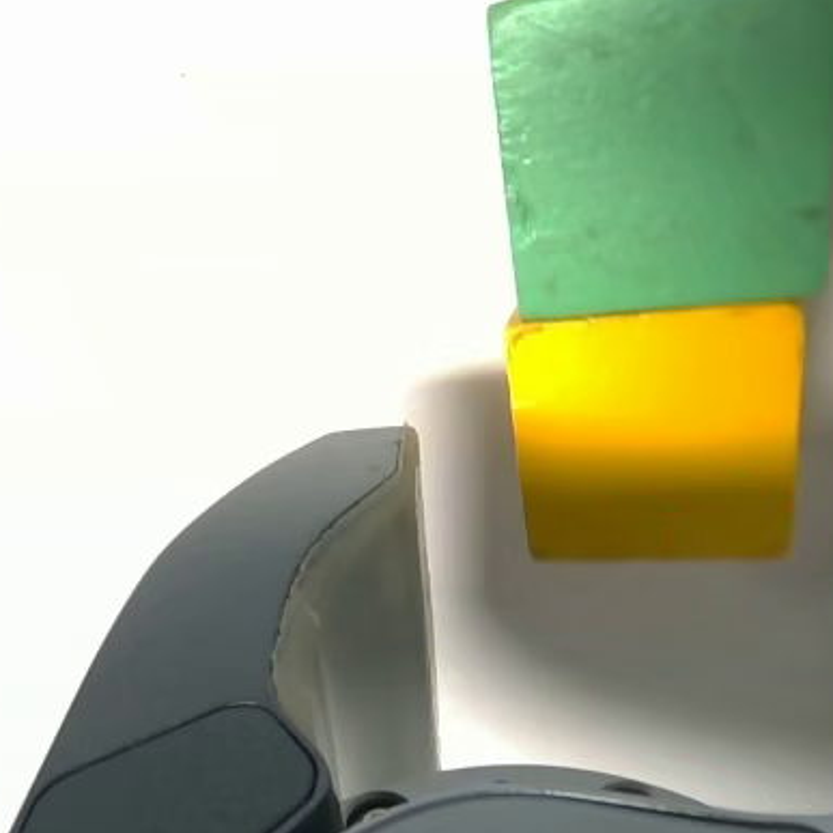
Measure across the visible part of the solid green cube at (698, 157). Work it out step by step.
True span ≈ 4.1 cm
Opposite edges: (502, 157), (831, 157)
Span in the image = 831 - 502 = 329 px
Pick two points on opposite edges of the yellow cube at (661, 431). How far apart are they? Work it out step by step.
True span ≈ 3.9 cm
Opposite edges: (515, 431), (799, 431)
Span in the image = 799 - 515 = 284 px
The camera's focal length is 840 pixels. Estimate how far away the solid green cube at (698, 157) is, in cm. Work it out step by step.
Depth = focal length * true span / span in the image = 840 * 4.1 / 329 = 10.5 cm
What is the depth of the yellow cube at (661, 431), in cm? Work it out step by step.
Depth = focal length * true span / span in the image = 840 * 3.9 / 284 = 11.5 cm
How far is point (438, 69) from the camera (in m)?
0.143
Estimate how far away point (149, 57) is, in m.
0.154
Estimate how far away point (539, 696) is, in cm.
20.4
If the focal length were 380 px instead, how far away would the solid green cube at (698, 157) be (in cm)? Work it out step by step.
Depth = focal length * true span / span in the image = 380 * 4.1 / 329 = 4.7 cm
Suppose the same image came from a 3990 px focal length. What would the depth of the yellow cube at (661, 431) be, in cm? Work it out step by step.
Depth = focal length * true span / span in the image = 3990 * 3.9 / 284 = 54.8 cm
